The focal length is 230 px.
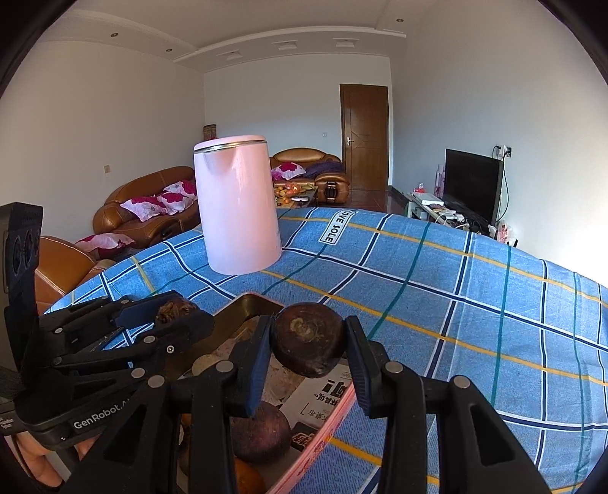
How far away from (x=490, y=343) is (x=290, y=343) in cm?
25.2

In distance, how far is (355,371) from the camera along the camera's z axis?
0.089 meters

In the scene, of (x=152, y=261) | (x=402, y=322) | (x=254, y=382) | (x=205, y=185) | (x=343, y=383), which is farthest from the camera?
(x=152, y=261)

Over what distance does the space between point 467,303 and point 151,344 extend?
34.3 cm

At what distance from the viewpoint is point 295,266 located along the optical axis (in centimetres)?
38.2

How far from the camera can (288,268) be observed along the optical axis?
37.8 cm

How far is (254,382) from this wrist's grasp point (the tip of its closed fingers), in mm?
58

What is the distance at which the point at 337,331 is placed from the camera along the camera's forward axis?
107 millimetres

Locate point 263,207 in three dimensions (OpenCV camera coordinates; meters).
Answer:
(-0.068, -0.084, 0.353)

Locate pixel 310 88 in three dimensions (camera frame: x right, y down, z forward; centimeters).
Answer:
(6.7, -307.9, 332.4)

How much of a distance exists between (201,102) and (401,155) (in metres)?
3.811

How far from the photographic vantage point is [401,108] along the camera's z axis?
9.708ft

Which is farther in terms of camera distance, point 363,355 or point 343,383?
point 343,383

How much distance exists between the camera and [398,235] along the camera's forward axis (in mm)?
366

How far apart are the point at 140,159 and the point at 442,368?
347.0 cm

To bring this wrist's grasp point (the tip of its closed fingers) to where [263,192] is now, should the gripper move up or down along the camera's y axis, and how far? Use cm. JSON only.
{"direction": "up", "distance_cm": 14.4}

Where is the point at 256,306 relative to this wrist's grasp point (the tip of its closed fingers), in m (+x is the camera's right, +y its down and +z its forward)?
(-0.058, 0.014, 0.127)

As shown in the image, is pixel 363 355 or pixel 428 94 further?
pixel 428 94

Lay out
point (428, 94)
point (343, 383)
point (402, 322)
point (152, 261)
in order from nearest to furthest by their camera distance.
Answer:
1. point (343, 383)
2. point (402, 322)
3. point (152, 261)
4. point (428, 94)

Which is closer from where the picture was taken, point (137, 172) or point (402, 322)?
point (402, 322)

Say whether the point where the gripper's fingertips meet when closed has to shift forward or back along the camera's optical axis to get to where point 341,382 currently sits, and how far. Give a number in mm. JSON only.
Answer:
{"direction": "forward", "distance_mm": 59}

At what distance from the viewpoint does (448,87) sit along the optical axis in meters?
1.518

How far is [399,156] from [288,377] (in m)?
4.137

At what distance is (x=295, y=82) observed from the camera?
3.266 meters

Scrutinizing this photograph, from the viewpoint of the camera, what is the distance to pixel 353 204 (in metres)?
3.466

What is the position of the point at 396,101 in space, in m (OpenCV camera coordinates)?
(1.557, -2.783, 3.138)

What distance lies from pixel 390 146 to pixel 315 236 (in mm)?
4268
